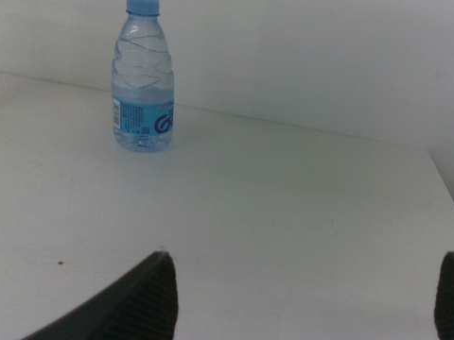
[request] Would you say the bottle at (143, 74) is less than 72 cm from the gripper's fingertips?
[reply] yes
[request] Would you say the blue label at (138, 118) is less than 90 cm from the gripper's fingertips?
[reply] yes
